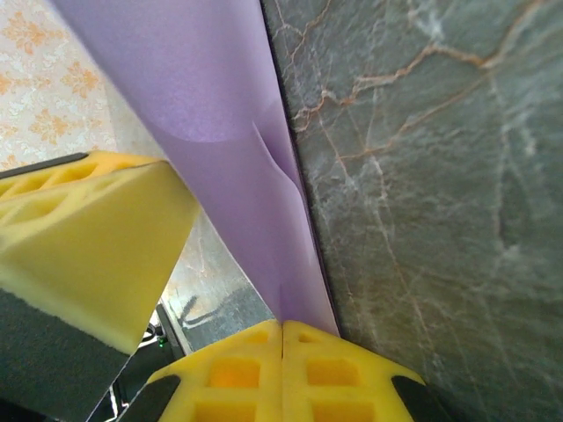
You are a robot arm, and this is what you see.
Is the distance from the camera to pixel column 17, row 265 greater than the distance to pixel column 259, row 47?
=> no
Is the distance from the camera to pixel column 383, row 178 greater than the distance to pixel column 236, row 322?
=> no
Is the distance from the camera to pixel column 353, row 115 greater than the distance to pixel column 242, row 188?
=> no
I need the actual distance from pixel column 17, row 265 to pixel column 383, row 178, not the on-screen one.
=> The distance is about 6.7 cm.
